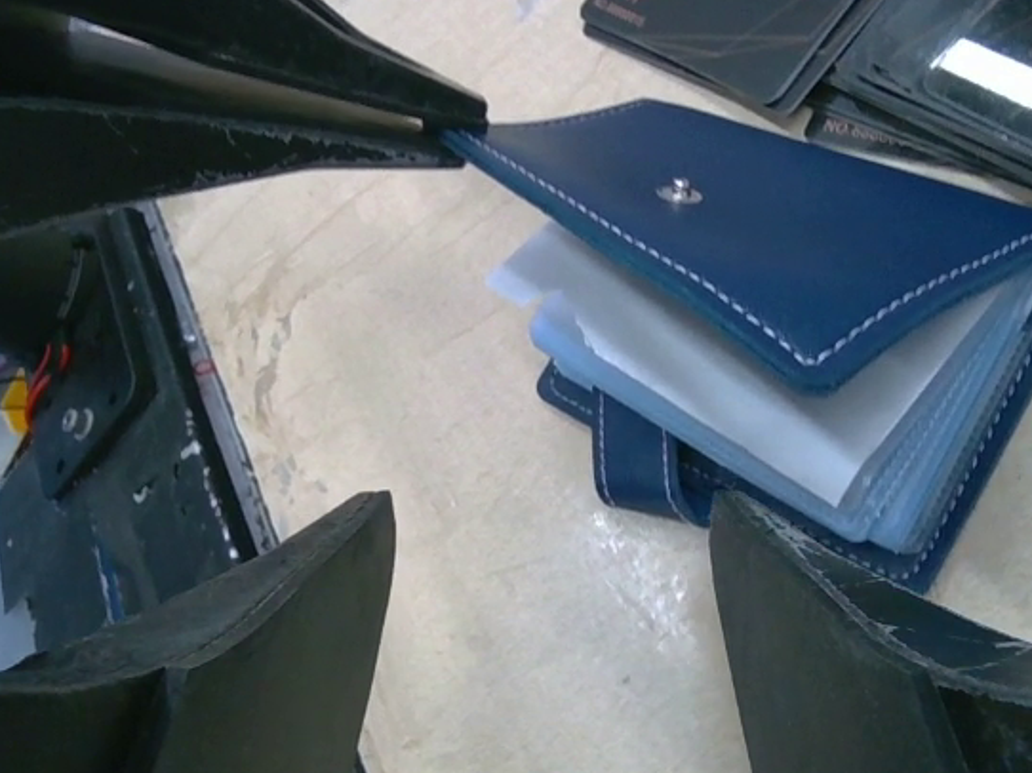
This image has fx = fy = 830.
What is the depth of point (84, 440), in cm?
33.5
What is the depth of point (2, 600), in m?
0.348
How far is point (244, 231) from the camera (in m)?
0.333
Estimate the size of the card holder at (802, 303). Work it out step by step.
Physical size ≈ 10.9 cm
Opposite edges: (507, 265), (1017, 413)
Size in pixels = √((1017 − 507)² + (413 − 265)²) = 531 px
